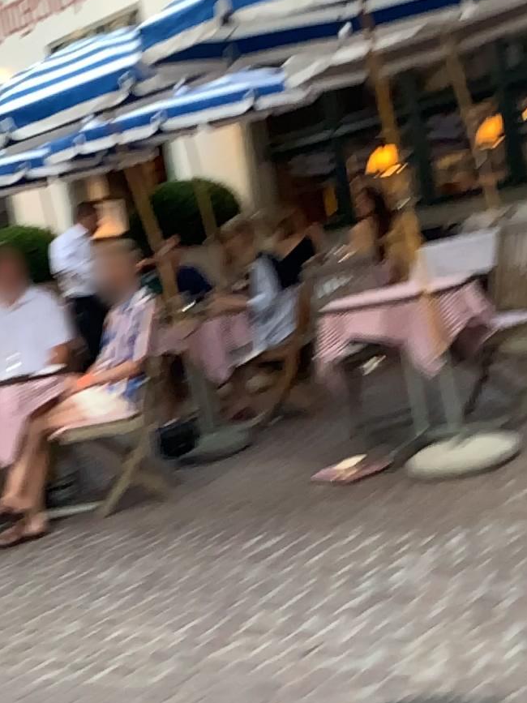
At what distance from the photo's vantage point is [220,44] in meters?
4.65

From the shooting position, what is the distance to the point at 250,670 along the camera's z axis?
12.5ft

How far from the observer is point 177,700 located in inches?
145

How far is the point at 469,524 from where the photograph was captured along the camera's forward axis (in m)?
4.74

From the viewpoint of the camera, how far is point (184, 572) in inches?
194
